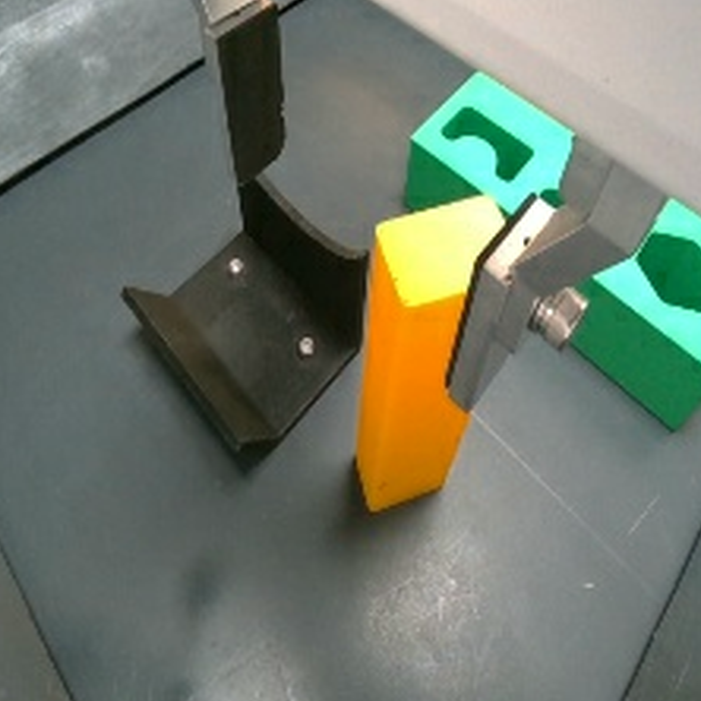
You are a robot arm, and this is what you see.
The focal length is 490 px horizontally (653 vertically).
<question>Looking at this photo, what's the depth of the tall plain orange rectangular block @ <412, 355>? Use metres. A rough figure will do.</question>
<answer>roughly 0.19 m</answer>
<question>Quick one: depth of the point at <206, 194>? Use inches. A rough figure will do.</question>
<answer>roughly 16 in</answer>
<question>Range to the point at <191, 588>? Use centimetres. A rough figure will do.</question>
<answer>roughly 27 cm</answer>
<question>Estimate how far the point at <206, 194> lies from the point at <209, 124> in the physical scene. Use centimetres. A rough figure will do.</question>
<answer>roughly 7 cm</answer>
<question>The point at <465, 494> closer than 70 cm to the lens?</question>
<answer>yes</answer>
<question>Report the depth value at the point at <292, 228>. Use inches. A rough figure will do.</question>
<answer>roughly 13 in</answer>
